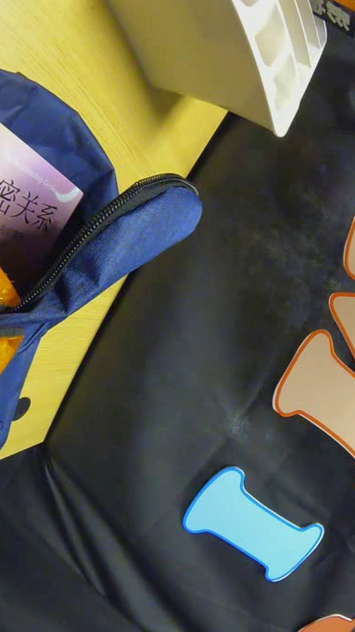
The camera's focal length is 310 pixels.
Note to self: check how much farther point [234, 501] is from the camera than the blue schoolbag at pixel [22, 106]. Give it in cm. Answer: Point [234, 501] sits 28.9cm further back.
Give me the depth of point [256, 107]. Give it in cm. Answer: Its depth is about 24.8cm.
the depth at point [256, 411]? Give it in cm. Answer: About 44.5cm.
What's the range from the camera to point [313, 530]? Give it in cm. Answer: That's 37.6cm.
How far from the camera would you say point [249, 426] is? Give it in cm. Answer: Depth: 44.6cm.
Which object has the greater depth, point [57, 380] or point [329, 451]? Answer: I'd go with point [57, 380].
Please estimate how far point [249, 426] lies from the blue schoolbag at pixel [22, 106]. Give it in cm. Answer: Close to 51.6cm.
